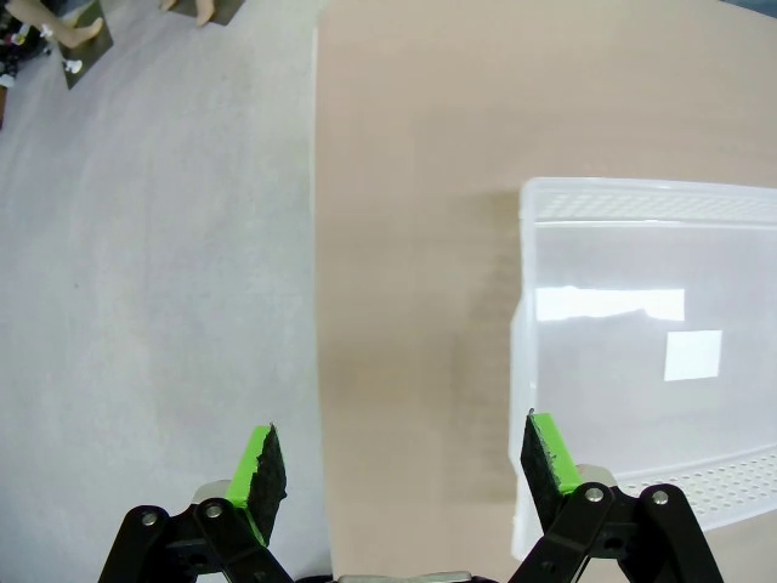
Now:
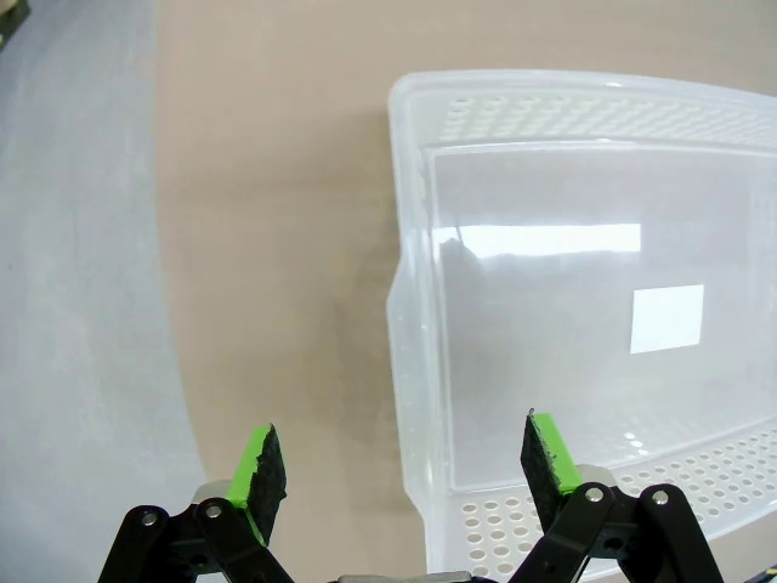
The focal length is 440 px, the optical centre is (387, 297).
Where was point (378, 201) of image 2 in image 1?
[490, 257]
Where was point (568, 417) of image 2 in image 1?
[617, 429]
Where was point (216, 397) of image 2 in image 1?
[346, 399]
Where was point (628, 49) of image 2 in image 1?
[671, 150]
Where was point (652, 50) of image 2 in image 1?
[689, 150]
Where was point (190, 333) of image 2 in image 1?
[332, 346]
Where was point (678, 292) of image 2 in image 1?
[701, 335]
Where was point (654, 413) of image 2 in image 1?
[683, 431]
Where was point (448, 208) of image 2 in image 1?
[540, 266]
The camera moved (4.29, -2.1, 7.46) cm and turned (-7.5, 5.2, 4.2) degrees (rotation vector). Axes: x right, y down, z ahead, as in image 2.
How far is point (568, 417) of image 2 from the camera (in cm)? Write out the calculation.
Same point in image 1: (617, 429)
Lens distortion: too large to triangulate
Depth by eye ≈ 22.2 cm
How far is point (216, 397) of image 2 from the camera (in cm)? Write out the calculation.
Same point in image 1: (346, 399)
Lens distortion: too large to triangulate
Depth by eye ≈ 22.7 cm
